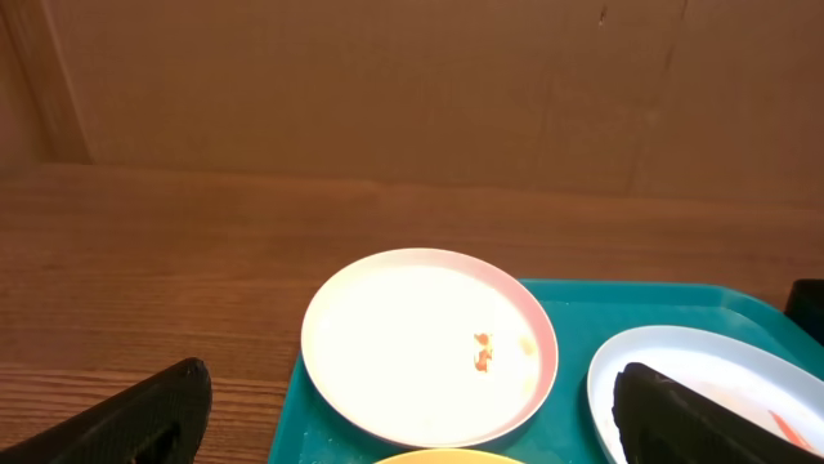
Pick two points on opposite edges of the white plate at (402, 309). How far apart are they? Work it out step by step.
Physical span ≈ 18.2 cm
Edge pixels: (303, 348), (556, 348)
Span in the image = 556 - 303 = 253 px
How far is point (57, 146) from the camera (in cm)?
60.5
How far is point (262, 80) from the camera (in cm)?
55.7
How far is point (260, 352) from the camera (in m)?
0.321
